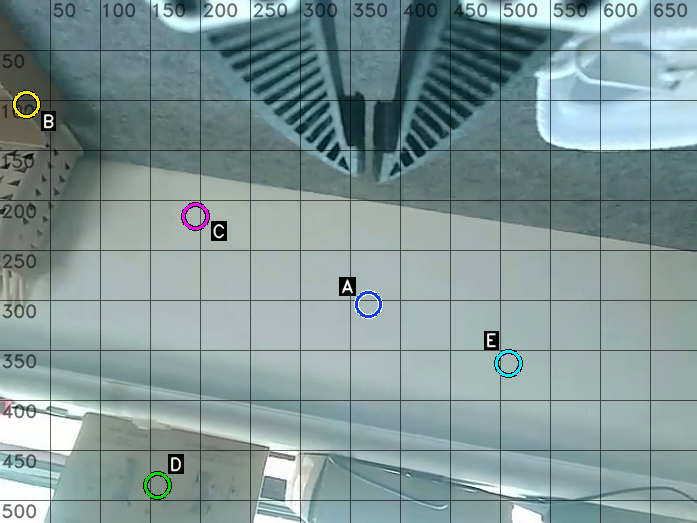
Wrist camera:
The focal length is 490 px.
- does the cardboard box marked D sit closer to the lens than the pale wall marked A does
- yes
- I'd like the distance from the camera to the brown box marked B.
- 41.8 cm
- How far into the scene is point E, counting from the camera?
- 47.6 cm
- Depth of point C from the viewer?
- 53.2 cm
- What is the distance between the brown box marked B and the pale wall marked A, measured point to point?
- 35.4 cm
